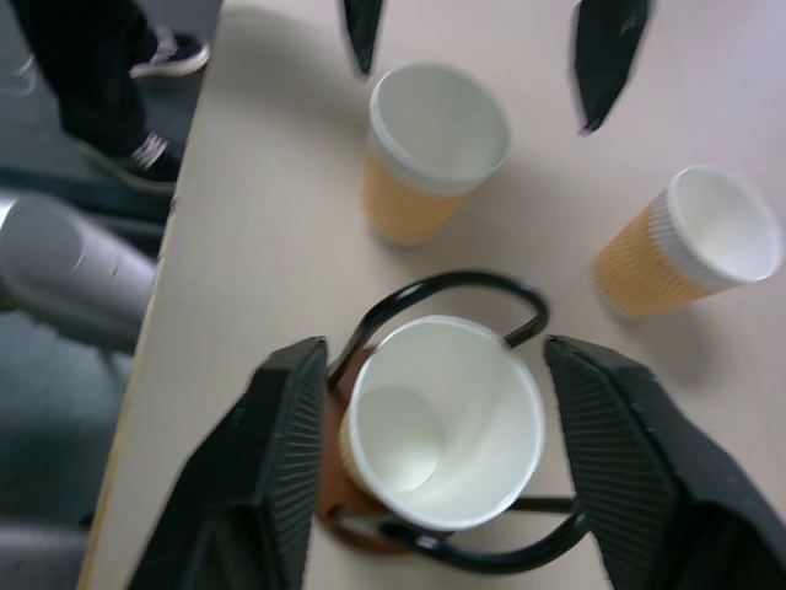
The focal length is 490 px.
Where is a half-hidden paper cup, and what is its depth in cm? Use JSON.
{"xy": [708, 239], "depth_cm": 29.5}
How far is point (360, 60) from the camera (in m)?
0.14
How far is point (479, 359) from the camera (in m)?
0.20
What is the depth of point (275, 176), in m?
0.30
